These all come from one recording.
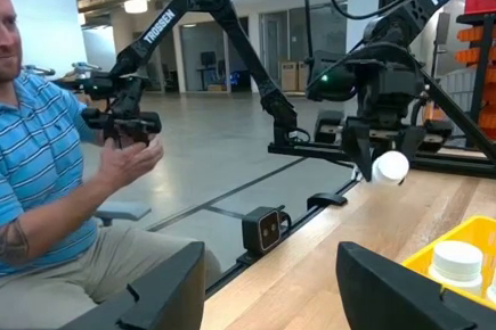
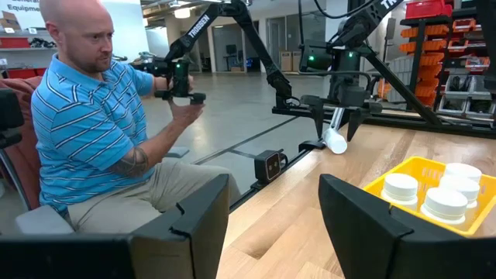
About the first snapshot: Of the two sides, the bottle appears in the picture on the right.
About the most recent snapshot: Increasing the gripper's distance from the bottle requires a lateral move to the left.
